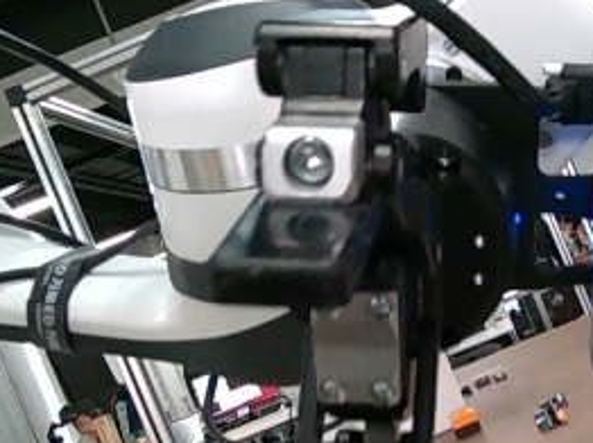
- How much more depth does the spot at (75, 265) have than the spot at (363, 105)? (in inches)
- 6 inches
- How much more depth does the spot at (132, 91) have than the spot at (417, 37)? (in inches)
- 2 inches
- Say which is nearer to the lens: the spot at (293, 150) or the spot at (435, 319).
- the spot at (293, 150)
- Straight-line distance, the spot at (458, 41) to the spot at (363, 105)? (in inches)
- 2 inches
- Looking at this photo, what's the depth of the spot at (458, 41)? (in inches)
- 9 inches
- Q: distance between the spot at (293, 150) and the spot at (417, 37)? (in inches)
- 2 inches
